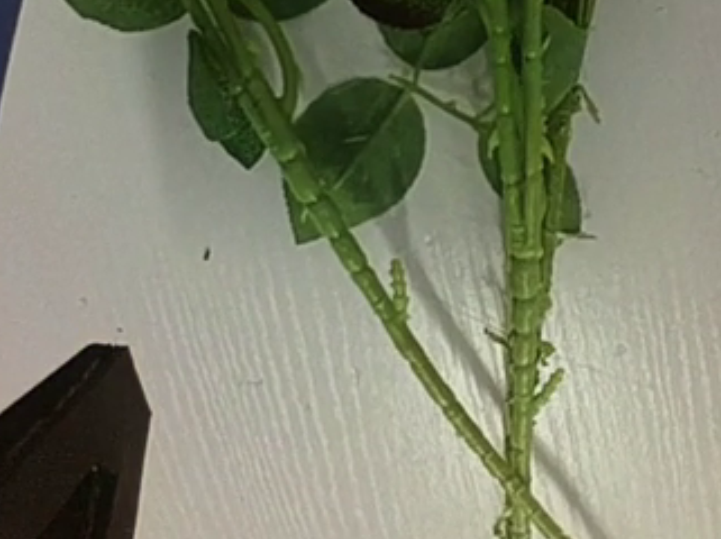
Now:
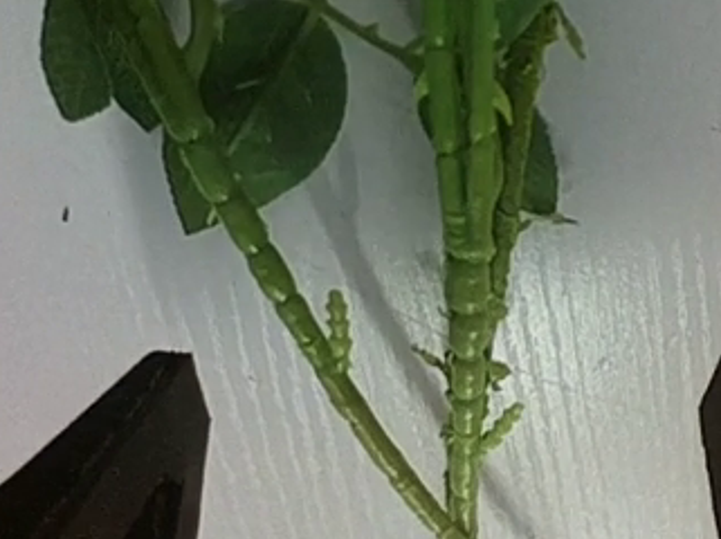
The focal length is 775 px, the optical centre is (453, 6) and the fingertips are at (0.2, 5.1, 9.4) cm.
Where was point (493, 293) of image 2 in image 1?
[542, 283]
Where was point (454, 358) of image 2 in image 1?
[513, 333]
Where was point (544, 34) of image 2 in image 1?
[572, 106]
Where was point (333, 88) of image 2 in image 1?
[415, 145]
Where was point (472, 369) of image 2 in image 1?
[528, 341]
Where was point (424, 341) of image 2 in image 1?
[485, 333]
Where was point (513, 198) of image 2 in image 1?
[553, 220]
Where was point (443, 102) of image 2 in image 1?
[508, 149]
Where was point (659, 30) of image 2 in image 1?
[650, 102]
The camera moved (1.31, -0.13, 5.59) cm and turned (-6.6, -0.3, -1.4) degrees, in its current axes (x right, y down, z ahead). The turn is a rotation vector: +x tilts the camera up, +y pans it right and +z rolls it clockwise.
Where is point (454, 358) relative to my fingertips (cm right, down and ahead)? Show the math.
Same point in image 1: (513, 333)
Lens distortion: noticeable, but triangulation still works here
With the camera's turn undone = (513, 333) rotated by (6.6, 0.3, 1.4) degrees = (508, 234)
Parallax in y = 234 − 358 = -124 px
Pixels from centre = 234 − 6 = 228 px
Depth = (focal length × move down − pixels from centre × move ahead) ÷ parallax = (775 × (-0.13) − 228 × 5.59) ÷ (-124) = (-100.75 − 1274.52) ÷ (-124) = -1375.27 ÷ (-124) = 11.1 cm
Right of the camera ≈ 0.0 cm
Down from the camera ≈ 5.4 cm
Offset = (right, down, depth) − fingertips = (0.0, 5.4, 11.1) − (0.2, 5.1, 9.4) = (-0.2, 0.3, 1.7) cm
Would the fingertips close on that exact spot? maybe
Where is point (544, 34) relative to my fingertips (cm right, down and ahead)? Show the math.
Same point in image 1: (572, 106)
Lens distortion: small
With the camera's turn undone = (572, 106) rotated by (6.6, 0.3, 1.4) degrees = (574, 19)
Parallax in x = 574 − 544 = 30 px
Pixels from centre = 574 − 453 = 121 px
Depth = (focal length × move right − pixels from centre × move ahead) ÷ parallax = (775 × 1.31 − 121 × 5.59) ÷ 30 = (1015.25 − 676.39) ÷ 30 = 338.86 ÷ 30 = 11.3 cm
Right of the camera = (x − centre x) × depth ÷ focal length = (544 − 453) × 11.3 ÷ 775 = 1.3 cm
Down from the camera = (y − centre y) × depth ÷ focal length = (34 − 6) × 11.3 ÷ 775 = 0.4 cm
Offset = (right, down, depth) − fingertips = (1.3, 0.4, 11.3) − (0.2, 5.1, 9.4) = (1.1, -4.7, 1.9) cm
Would the fingertips close on that exact spot? no
